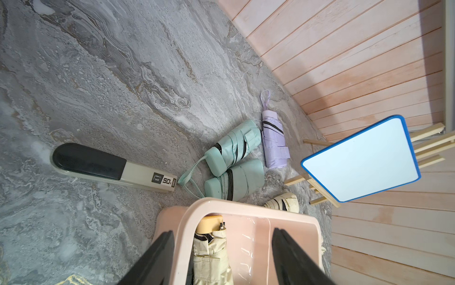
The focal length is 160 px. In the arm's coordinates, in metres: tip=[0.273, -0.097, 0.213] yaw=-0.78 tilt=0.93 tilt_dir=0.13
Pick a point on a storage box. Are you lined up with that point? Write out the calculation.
Storage box: pixel (246, 207)
Where the gripper would land if lowered straight down: (178, 218)
Error right in the image ~ 0.082 m
Error up in the image ~ 0.002 m
Image right, in the arm's axes = (cos(yaw), sin(yaw)) = (cos(-0.78), sin(-0.78)) = (0.711, -0.703)
Image up, in the arm's axes = (-sin(yaw), cos(yaw)) = (0.703, 0.711)
Move = error right * image right + error up * image up = 0.082 * (0.711, -0.703) + 0.002 * (0.703, 0.711) = (0.060, -0.056) m
New position = tip + move = (0.273, -0.097) + (0.060, -0.056) = (0.333, -0.153) m
Distance to move = sqrt(0.060**2 + (-0.056)**2) = 0.082 m
Lined up (within 0.02 m)? 0.082 >= 0.02, so no
